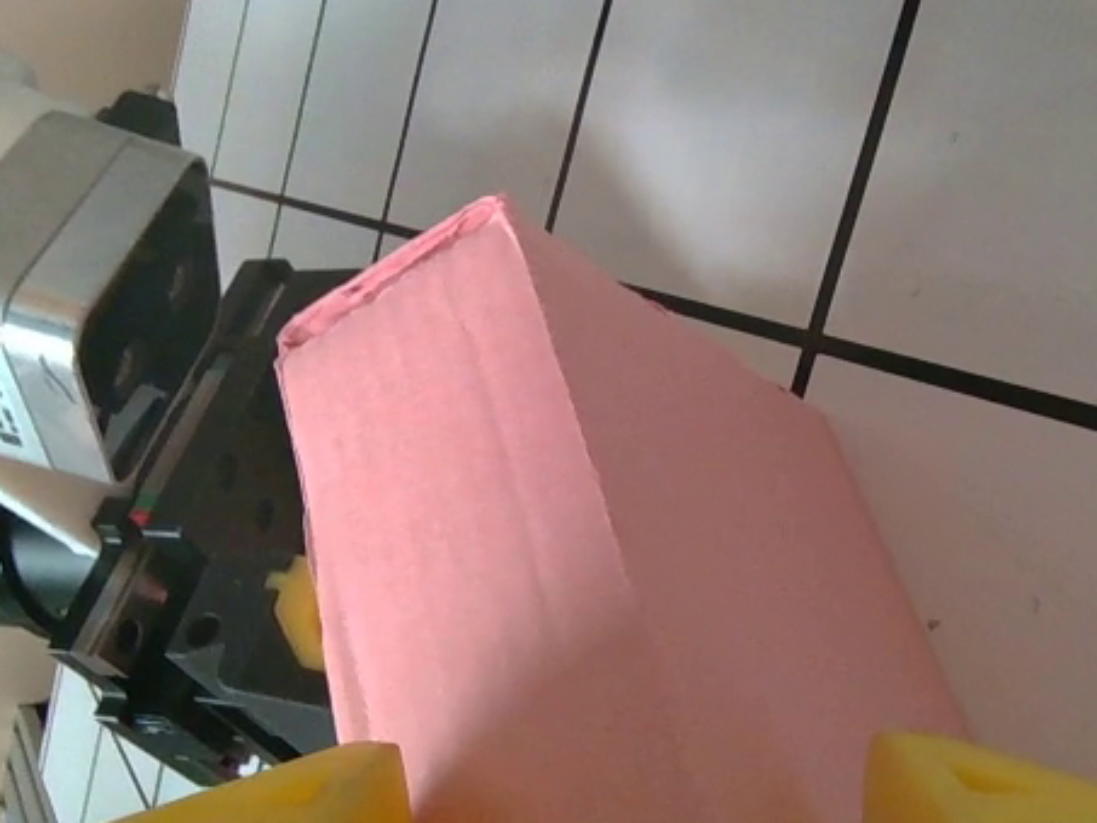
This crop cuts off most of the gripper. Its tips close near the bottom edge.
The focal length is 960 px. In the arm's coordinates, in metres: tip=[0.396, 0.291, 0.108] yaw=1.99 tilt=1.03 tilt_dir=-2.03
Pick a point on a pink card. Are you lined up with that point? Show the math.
Pink card: at (616, 606)
Going straight down, the gripper lands at: (633, 786)
Gap right in the picture ≈ 0.002 m
Gap up in the picture ≈ 0.018 m
Picture right, in the arm's axes = (cos(yaw), sin(yaw)) = (cos(1.99), sin(1.99)) = (-0.407, 0.913)
Picture up, in the arm's axes = (-sin(yaw), cos(yaw)) = (-0.913, -0.407)
Move = gap right · picture right + gap up · picture up = 0.002 · (-0.407, 0.913) + 0.018 · (-0.913, -0.407) = (-0.017, -0.005) m
New position = tip + move = (0.396, 0.291) + (-0.017, -0.005) = (0.379, 0.286) m
Length of the move = √((-0.017)² + (-0.005)²) = 0.018 m
Lined up (within 0.02 m)? 0.018 < 0.02, so yes
